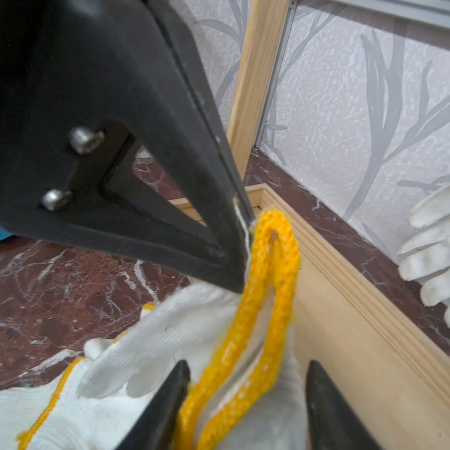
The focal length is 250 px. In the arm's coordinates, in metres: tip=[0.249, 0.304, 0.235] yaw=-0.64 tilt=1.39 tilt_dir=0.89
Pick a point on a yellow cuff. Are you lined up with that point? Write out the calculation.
Yellow cuff: pixel (267, 291)
Spot straight below the gripper: (247, 370)
Offset right in the picture: about -0.003 m
Offset up in the picture: about 0.002 m
Picture right, in the arm's axes = (cos(yaw), sin(yaw)) = (cos(-0.64), sin(-0.64)) = (0.802, -0.597)
Picture up, in the arm's axes = (-sin(yaw), cos(yaw)) = (0.597, 0.802)
Move = offset right * picture right + offset up * picture up = -0.003 * (0.802, -0.597) + 0.002 * (0.597, 0.802) = (-0.001, 0.003) m
Target = tip + move = (0.249, 0.304) + (-0.001, 0.003) = (0.248, 0.307) m
Distance to move = sqrt((-0.001)^2 + 0.003^2) = 0.003 m
Lined up (within 0.02 m)? 0.003 < 0.02, so yes
